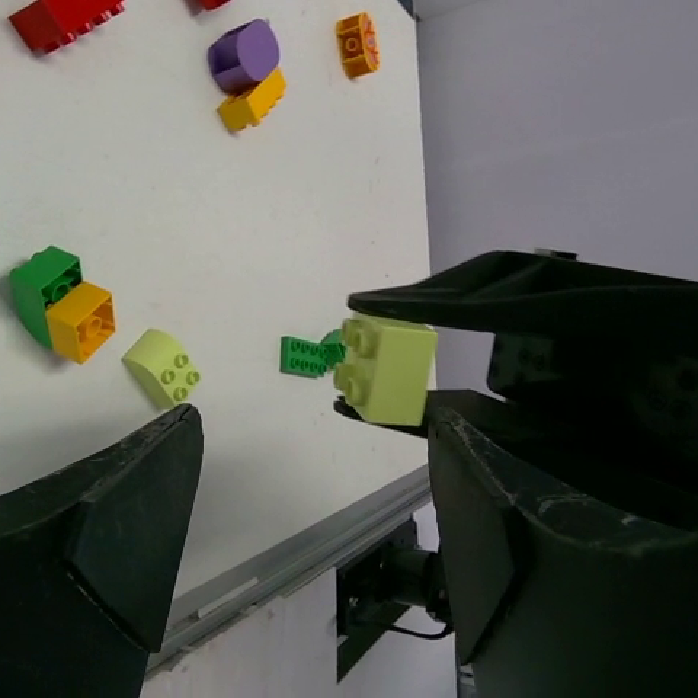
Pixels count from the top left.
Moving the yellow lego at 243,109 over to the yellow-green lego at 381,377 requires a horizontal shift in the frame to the right.
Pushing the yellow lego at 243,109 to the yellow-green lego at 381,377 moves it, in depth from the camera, closer
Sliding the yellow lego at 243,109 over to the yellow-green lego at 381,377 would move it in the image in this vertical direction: down.
